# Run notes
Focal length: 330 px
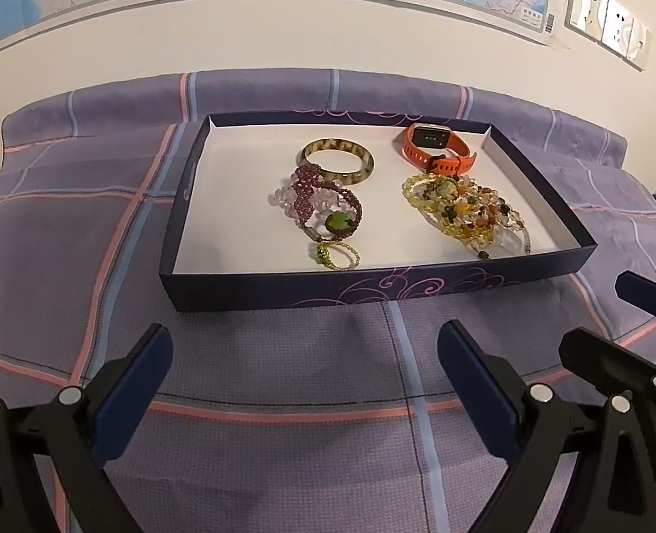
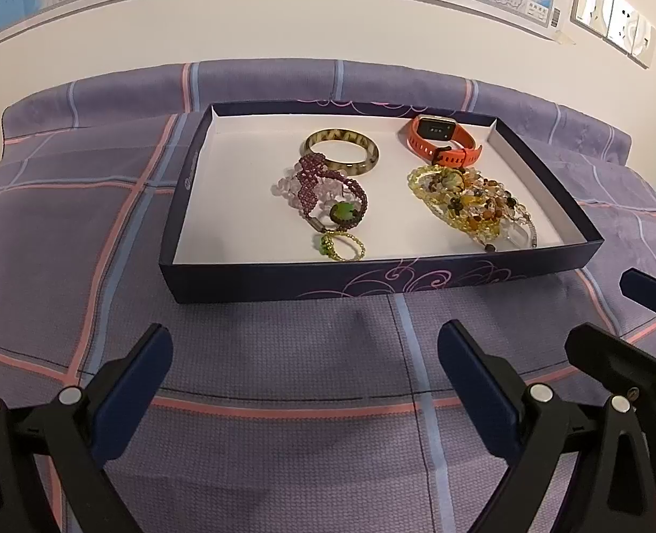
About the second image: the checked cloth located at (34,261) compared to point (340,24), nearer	The checked cloth located at (34,261)
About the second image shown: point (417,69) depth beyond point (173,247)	17.8 cm
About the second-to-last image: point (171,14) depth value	25.4 cm
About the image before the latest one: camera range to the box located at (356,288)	17.1 cm
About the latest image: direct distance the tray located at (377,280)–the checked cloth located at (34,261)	22.4 cm
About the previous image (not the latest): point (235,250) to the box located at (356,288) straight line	8.0 cm
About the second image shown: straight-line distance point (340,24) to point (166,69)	20.6 cm
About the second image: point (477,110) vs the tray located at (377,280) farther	Point (477,110)
